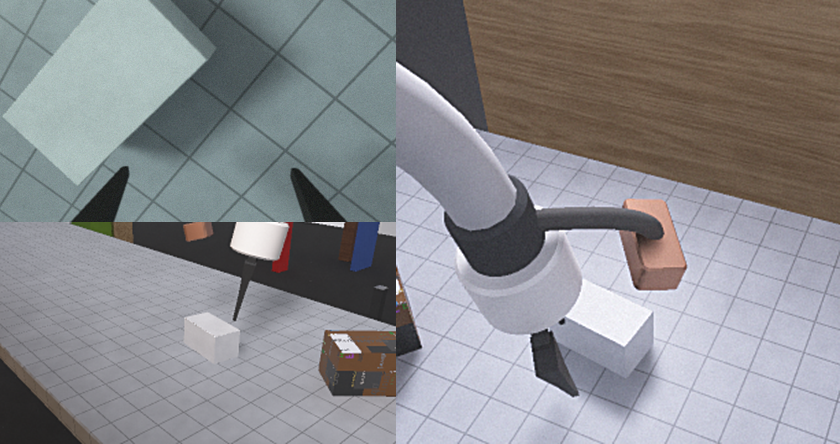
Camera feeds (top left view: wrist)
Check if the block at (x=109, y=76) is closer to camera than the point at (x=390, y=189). yes
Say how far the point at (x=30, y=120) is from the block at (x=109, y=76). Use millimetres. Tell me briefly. Between the point at (x=30, y=120) and the block at (x=109, y=76), the distance is 40 mm.
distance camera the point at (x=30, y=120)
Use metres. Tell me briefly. In camera coordinates, the point at (x=30, y=120) has a depth of 0.123 m.
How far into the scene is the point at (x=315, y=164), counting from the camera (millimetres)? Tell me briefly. The point at (x=315, y=164) sits 156 mm from the camera.
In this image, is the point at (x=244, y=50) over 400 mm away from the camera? no
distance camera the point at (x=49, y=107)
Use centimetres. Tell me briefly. The estimated depth of the point at (x=49, y=107) from the camera is 12.0 cm.
